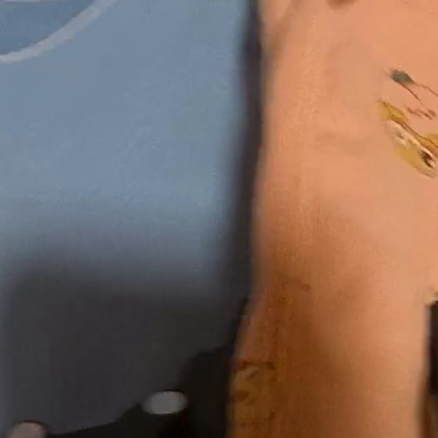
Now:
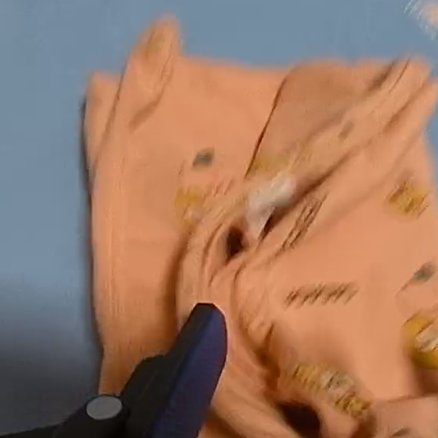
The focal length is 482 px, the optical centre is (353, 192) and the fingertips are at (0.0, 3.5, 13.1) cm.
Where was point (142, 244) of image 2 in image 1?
[335, 142]
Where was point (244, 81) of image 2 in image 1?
out of view
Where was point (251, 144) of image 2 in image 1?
out of view
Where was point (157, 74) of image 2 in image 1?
out of view
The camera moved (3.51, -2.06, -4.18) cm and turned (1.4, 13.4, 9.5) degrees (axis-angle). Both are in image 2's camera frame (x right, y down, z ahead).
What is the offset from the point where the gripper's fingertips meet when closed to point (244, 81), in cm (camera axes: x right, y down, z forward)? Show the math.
Same point in image 1: out of view, so can't triangulate
Depth ≈ 25.0 cm
Right of the camera ≈ -5.8 cm
Down from the camera ≈ -6.0 cm
Offset = (right, down, depth) - fingertips = (-5.8, -6.0, 25.0) - (0.0, 3.5, 13.1) = (-5.8, -9.5, 11.9) cm
Between the fingers? no
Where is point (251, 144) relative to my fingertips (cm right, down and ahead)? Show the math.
Same point in image 1: out of view, so can't triangulate
Depth ≈ 23.5 cm
Right of the camera = (x - centre x) · depth / focal length = (251 - 353) · 23.5 / 482 = -5.0 cm
Down from the camera = (y - centre y) · depth / focal length = (144 - 192) · 23.5 / 482 = -2.3 cm
Offset = (right, down, depth) - fingertips = (-5.0, -2.3, 23.5) - (0.0, 3.5, 13.1) = (-5.0, -5.8, 10.4) cm
Between the fingers? no
